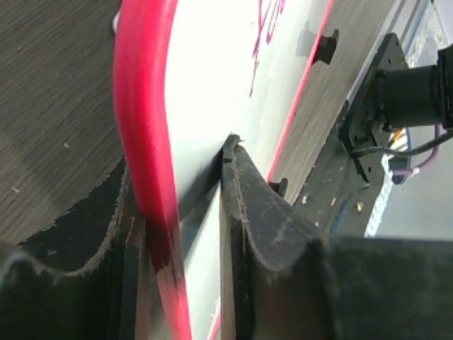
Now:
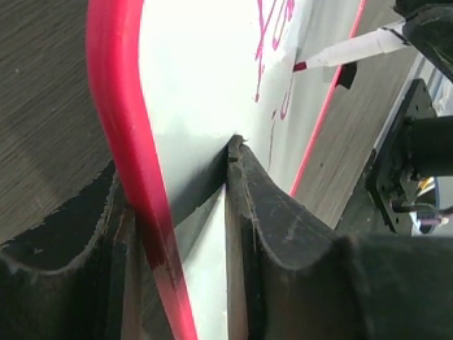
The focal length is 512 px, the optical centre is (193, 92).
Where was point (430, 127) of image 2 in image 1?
[402, 79]
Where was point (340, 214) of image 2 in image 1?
[313, 162]
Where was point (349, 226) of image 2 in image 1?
[322, 174]
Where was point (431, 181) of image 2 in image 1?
[403, 132]
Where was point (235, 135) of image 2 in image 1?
moved
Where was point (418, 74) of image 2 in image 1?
[391, 28]
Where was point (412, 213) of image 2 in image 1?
[383, 159]
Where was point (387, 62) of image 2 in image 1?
[360, 16]
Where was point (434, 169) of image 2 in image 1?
[405, 120]
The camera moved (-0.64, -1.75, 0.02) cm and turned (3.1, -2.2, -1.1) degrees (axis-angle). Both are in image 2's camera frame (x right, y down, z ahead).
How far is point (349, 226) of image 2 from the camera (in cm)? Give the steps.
Match in image 1: (322, 174)
Lens distortion: small
Corrected for the turn = (322, 174) rotated by (-3.1, 2.2, 1.1) degrees = (343, 206)
Shift in y = 206 − 226 = -20 px
Pixels from centre = 206 − 92 = 114 px
Depth = (focal length × move down − pixels from centre × move ahead) / shift = (512 × (-1.75) − 114 × 0.02) / (-20) = (-896 − 2.28) / (-20) = -898.28 / (-20) = 44.9 cm
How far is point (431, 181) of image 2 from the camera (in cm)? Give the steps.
Match in image 1: (403, 132)
Lens distortion: small
Corrected for the turn = (403, 132) rotated by (-3.1, 2.2, 1.1) degrees = (427, 165)
Shift in y = 165 − 181 = -16 px
Pixels from centre = 165 − 92 = 73 px
Depth = (focal length × move down − pixels from centre × move ahead) / shift = (512 × (-1.75) − 73 × 0.02) / (-16) = (-896 − 1.46) / (-16) = -897.46 / (-16) = 56.1 cm
